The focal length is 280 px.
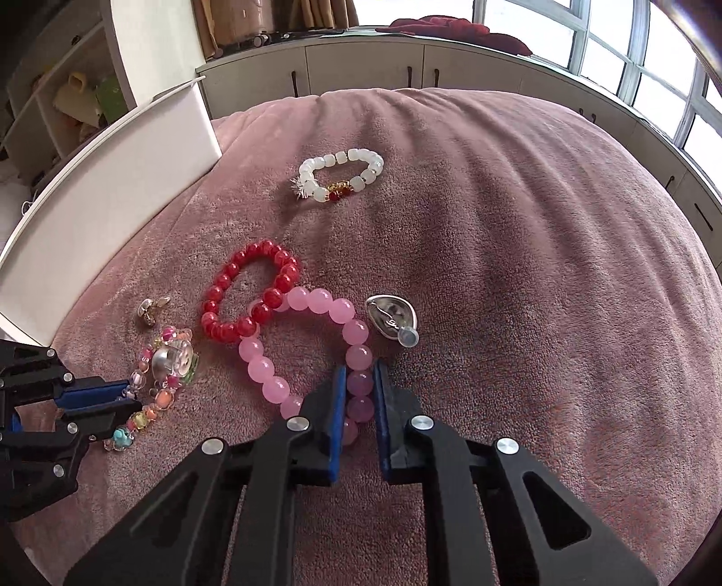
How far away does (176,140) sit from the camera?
179 millimetres

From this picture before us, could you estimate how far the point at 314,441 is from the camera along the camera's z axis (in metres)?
0.074

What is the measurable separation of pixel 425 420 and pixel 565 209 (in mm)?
171

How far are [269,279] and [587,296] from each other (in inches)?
7.01

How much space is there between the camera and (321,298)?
0.430 feet

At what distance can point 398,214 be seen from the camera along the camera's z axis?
6.22 inches

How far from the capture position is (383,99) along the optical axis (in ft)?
0.942

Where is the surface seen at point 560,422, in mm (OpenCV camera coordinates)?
(84, 52, 86)

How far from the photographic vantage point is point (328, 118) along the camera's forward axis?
254 mm

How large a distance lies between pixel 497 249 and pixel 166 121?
0.274 m

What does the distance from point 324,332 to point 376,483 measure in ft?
0.233

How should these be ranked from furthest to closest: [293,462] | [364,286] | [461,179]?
[461,179], [364,286], [293,462]

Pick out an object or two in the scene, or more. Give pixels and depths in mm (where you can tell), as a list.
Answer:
- pink bead bracelet (311,302)
- silver earring (391,315): 118 mm

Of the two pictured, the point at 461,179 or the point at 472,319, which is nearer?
the point at 472,319

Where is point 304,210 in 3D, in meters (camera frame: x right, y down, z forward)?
(-0.038, -0.060, 0.179)

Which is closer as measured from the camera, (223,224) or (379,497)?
(379,497)

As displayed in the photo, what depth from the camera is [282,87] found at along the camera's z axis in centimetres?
65.4

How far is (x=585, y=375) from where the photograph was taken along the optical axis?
9.4 centimetres
